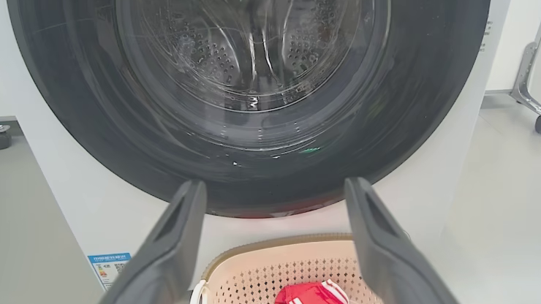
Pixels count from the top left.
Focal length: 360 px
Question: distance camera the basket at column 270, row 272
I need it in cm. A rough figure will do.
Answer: 55 cm.

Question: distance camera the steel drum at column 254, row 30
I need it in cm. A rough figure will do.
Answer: 42 cm.

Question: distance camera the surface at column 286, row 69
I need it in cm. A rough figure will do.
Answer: 45 cm.

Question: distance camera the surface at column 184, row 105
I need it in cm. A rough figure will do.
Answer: 44 cm.

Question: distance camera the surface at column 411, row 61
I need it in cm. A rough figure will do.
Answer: 36 cm.

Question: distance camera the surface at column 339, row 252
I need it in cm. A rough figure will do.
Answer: 55 cm.

